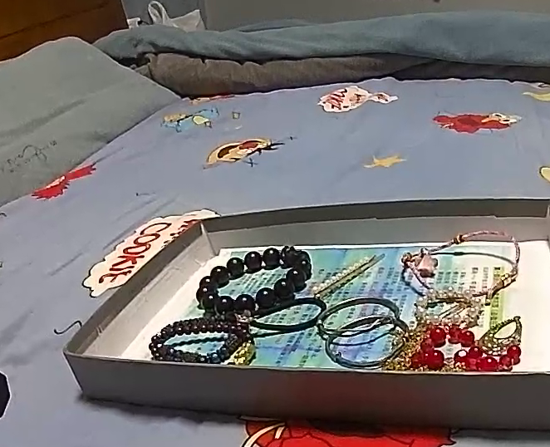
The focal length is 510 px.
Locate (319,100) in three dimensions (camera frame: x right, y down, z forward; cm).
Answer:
(7.6, -24.1, 98.1)

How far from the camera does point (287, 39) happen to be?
122.4 cm

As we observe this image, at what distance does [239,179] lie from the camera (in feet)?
2.094

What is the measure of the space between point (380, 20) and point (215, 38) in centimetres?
43.3

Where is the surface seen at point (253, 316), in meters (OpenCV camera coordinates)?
(-0.015, 0.061, 0.336)

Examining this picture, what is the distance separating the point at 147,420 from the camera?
0.882 ft

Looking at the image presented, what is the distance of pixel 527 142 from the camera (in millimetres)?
586

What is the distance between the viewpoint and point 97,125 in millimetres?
1047

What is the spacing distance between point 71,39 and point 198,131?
26.55 inches

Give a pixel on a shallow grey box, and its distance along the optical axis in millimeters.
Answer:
(293, 392), 229 millimeters

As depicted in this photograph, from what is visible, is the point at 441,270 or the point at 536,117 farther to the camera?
the point at 536,117

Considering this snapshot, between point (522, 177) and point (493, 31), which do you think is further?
point (493, 31)

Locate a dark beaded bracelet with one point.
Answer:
[193, 337]

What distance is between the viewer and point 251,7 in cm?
238.7

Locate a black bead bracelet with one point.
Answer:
(254, 279)

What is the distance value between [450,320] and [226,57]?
1.131 metres

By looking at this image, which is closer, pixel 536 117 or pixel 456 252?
pixel 456 252

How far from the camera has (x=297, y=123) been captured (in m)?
0.842

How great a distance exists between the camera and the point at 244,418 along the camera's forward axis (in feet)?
0.820

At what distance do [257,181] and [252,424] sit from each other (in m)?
0.400
